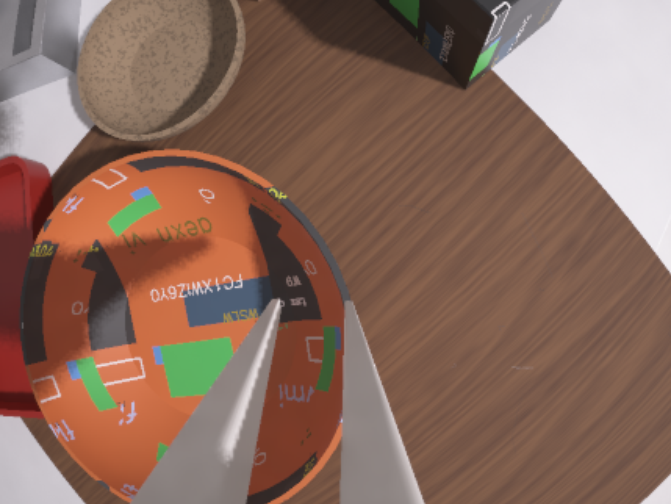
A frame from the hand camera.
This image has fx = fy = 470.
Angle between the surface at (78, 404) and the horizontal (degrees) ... 63 degrees
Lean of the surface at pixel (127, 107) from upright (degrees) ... 56 degrees
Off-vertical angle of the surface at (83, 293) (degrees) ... 40 degrees
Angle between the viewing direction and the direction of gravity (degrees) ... 7 degrees
